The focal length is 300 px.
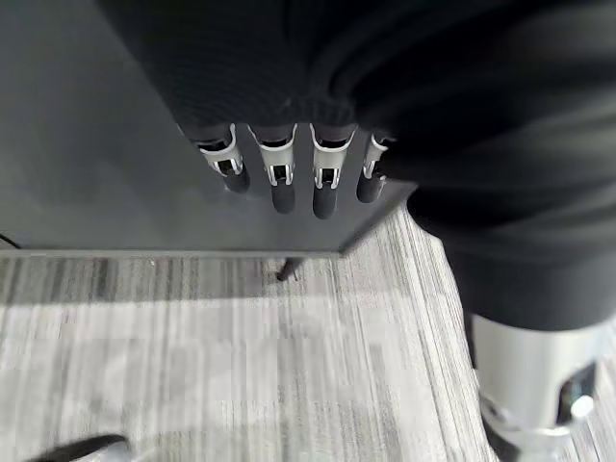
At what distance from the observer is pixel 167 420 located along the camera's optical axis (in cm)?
52.7

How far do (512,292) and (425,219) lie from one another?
0.041 m

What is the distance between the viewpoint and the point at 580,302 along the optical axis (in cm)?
8.7

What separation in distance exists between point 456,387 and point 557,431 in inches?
24.90

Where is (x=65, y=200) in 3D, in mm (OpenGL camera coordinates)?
(-217, 41, -263)

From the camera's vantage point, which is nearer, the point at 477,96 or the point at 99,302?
the point at 477,96

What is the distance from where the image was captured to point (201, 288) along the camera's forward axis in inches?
24.49

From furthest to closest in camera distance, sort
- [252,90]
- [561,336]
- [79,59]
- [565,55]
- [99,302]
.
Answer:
[99,302] → [79,59] → [561,336] → [252,90] → [565,55]

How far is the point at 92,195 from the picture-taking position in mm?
259

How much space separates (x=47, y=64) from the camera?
0.486 feet

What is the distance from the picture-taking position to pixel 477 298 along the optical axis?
0.106 meters

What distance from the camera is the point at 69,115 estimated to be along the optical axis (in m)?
0.179

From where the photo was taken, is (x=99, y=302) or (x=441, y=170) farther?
(x=99, y=302)

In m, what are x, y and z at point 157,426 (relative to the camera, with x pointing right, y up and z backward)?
(-0.271, -0.309, -0.520)

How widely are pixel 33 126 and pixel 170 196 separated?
0.103 m

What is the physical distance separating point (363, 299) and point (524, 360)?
1.943 feet

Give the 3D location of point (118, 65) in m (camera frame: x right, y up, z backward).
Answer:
(-0.100, 0.093, -0.153)

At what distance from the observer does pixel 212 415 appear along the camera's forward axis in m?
0.545

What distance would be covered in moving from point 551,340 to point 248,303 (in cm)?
58.2

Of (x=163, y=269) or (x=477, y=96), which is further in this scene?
(x=163, y=269)

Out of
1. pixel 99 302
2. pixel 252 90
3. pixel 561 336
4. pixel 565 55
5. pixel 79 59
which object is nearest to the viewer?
pixel 565 55

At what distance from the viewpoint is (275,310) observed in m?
0.641

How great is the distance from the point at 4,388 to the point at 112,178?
1.688 feet
